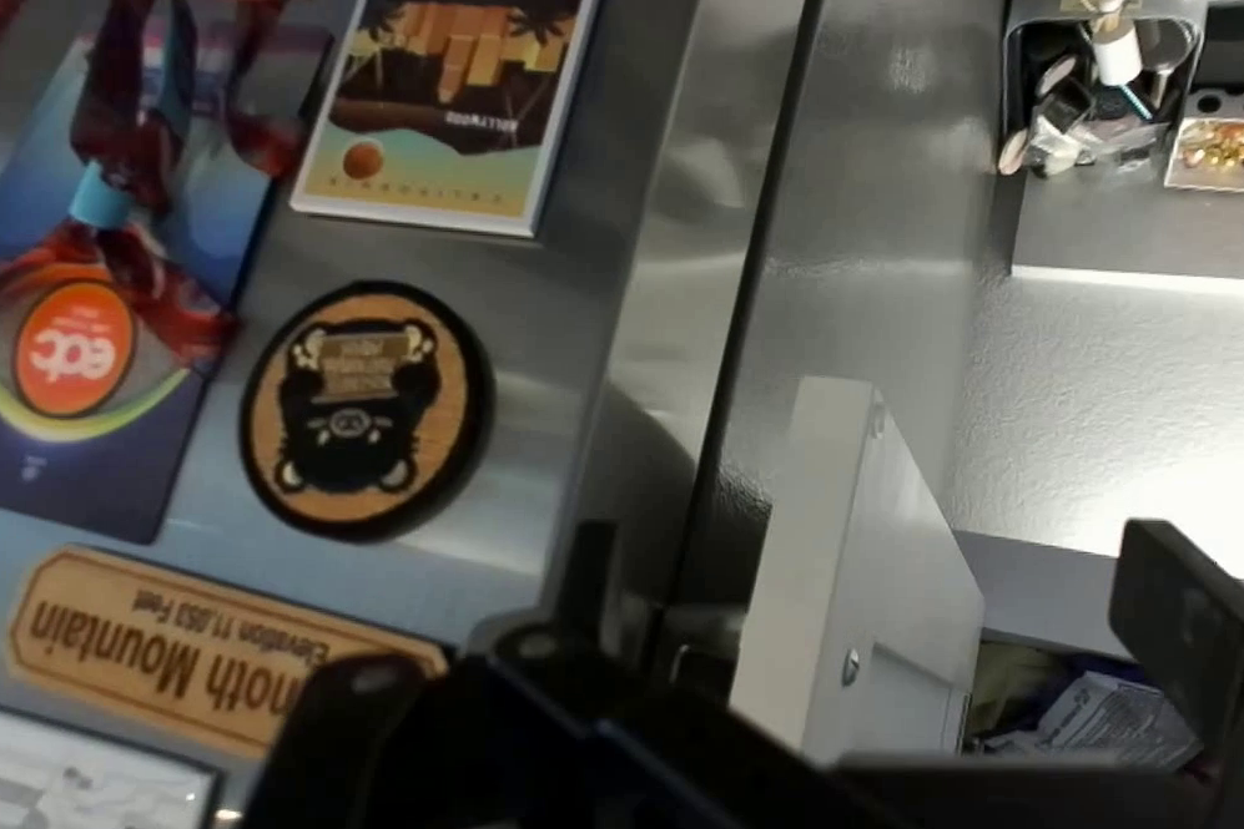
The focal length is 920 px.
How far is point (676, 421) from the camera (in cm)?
23.8
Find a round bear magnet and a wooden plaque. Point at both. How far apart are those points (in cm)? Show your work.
Round bear magnet: at (368, 412), depth ≈ 20.4 cm
Wooden plaque: at (172, 635), depth ≈ 20.0 cm
Gap in the image plane ≈ 6.4 cm
Depth gap = 20.4 - 20.0 = 0.4 cm
Straight-line distance = √(gap in the image plane² + depth gap²) = √(6.4² + 0.4²) = 6.4 cm
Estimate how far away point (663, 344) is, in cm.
22.5
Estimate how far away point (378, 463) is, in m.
0.200
